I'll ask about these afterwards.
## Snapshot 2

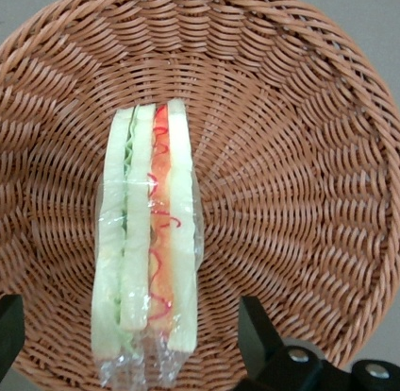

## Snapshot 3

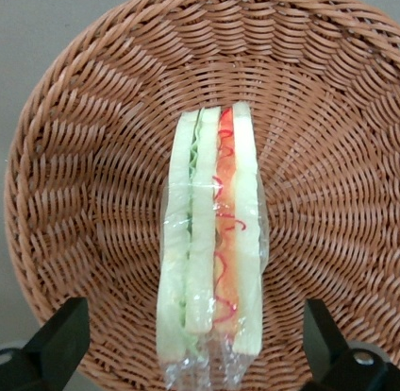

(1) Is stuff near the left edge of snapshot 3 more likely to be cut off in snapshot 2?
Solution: yes
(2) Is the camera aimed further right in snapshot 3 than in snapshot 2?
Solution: no
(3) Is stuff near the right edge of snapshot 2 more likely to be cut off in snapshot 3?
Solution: yes
